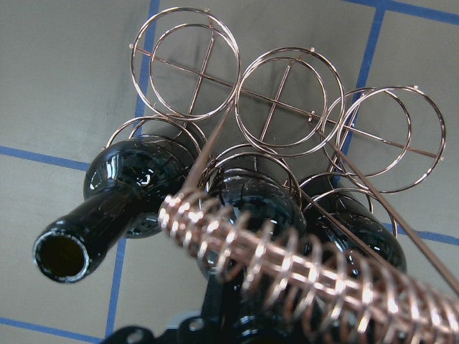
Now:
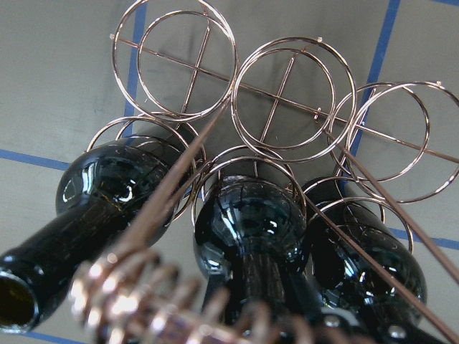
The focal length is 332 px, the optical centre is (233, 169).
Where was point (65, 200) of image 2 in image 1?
[92, 187]
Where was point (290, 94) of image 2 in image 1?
[286, 98]
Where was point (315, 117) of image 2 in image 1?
[310, 119]
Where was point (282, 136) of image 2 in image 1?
[279, 136]
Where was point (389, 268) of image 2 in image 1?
[374, 247]
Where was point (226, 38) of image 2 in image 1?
[229, 47]
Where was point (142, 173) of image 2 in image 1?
[159, 164]
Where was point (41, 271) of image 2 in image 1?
[90, 233]
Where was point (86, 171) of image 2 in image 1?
[109, 163]
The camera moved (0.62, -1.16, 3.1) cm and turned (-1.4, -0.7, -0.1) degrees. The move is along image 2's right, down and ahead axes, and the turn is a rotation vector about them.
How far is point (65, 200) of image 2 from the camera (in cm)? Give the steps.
In image 1: (92, 187)
Lens distortion: small
Corrected for the turn = (92, 187) rotated by (1.4, 0.7, 0.1) degrees = (97, 179)
Shift in x = 97 - 65 = 32 px
Pixels from centre = 97 - 233 = -136 px
Depth = (focal length × move right - pixels from centre × move ahead) / shift = (332 × 0.62 - (-136) × 3.1) / 32 = (205.84 - (-421.6)) / 32 = 627.44 / 32 = 19.6 cm
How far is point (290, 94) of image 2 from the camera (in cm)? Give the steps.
In image 1: (286, 98)
Lens distortion: small
Corrected for the turn = (286, 98) rotated by (1.4, 0.7, 0.1) degrees = (291, 89)
Shift in y = 89 - 94 = -5 px, too small to triangulate
Depth by eye ≈ 33.6 cm
